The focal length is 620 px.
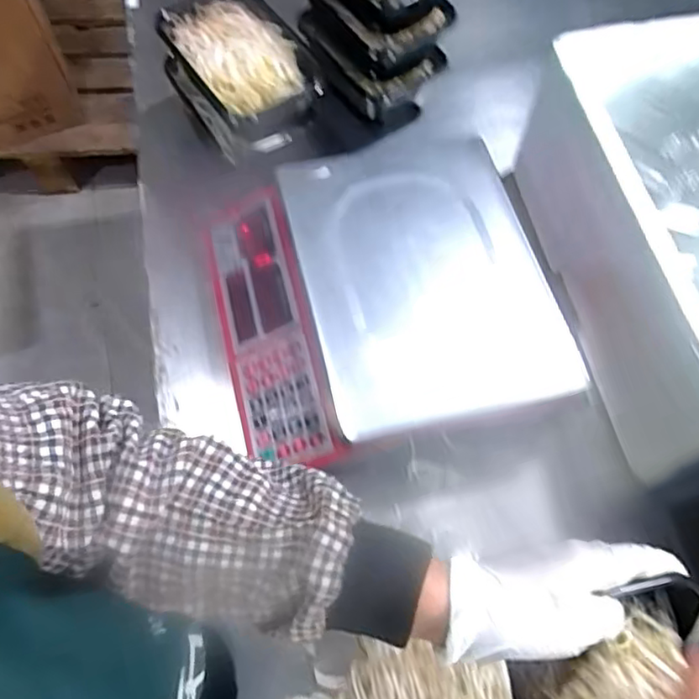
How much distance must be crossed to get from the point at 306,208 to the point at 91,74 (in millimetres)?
1432

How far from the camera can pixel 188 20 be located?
2.209 ft

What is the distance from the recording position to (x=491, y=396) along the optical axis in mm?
549

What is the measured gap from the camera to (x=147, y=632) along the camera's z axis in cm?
25.9

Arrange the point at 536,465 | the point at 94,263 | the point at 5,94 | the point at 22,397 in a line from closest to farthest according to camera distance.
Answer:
the point at 22,397, the point at 536,465, the point at 5,94, the point at 94,263

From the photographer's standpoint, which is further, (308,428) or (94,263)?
(94,263)

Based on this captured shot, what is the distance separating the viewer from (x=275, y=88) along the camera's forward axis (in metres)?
0.65

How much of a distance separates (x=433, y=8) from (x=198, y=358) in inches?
17.91

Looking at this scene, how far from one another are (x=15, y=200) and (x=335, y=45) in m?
1.37

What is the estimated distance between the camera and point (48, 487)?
27.9cm

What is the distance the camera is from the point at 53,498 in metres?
0.28

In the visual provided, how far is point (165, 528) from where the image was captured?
31.6cm

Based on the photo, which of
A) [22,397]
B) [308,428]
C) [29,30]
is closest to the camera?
[22,397]

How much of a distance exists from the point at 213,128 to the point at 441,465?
18.10 inches

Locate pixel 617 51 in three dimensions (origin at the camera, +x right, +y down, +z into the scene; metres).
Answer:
(0.269, -0.298, 0.623)

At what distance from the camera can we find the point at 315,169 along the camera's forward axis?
0.62 meters

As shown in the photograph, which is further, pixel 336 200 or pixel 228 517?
pixel 336 200

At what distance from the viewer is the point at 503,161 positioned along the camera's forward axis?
775 millimetres

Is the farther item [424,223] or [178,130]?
[178,130]

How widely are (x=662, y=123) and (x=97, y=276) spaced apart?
1.43m

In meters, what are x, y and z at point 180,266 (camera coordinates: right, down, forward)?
(-0.184, -0.090, 0.674)

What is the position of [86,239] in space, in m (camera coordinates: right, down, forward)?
(-0.699, -0.293, 1.650)

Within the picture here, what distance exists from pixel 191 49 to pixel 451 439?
1.617 ft
